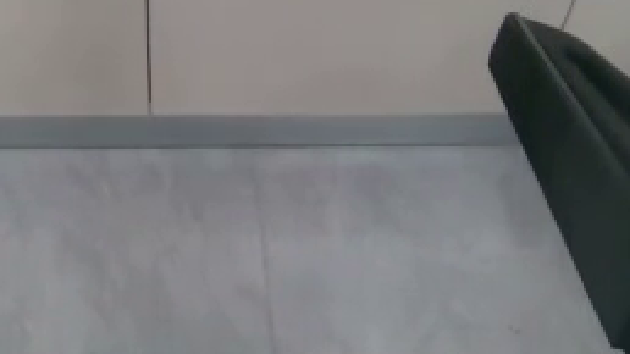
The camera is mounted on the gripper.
Please compute the straight-line distance between the surface at (181, 269) and the surface at (6, 169). (in cm)
=> about 27 cm
Now find how far the surface at (433, 201) is from the surface at (382, 213). (in cm)
=> about 6 cm
Measure how far the surface at (233, 213) and the surface at (428, 76) are from each other. (in cm)
=> about 27 cm
What's the camera depth reading for the surface at (233, 213)? (in cm)
=> about 95 cm
